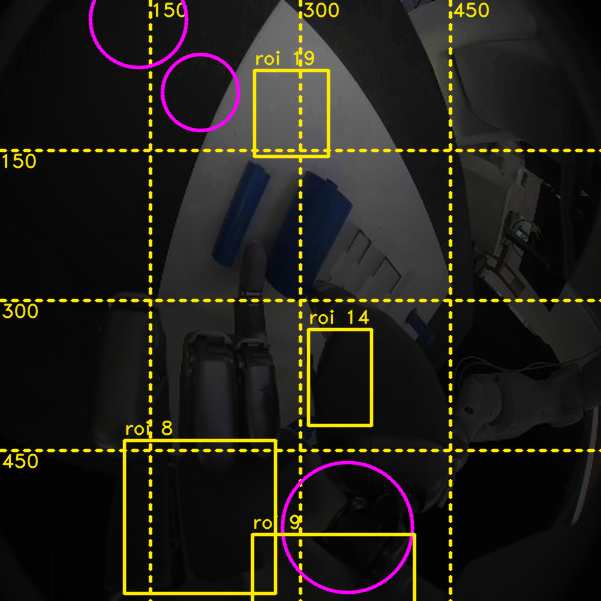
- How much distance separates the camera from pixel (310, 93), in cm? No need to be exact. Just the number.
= 10
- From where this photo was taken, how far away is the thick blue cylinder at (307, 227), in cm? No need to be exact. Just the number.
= 12
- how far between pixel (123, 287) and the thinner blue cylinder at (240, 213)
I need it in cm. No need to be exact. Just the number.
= 9
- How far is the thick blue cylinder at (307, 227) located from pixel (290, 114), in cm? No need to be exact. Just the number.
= 6
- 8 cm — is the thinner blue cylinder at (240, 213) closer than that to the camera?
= no
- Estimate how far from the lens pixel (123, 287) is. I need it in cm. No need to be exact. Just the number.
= 10
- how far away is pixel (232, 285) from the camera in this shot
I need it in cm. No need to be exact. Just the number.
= 14
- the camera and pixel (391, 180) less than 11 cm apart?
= no
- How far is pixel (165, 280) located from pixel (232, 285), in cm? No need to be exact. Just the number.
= 5
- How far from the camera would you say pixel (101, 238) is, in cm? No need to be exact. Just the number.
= 8
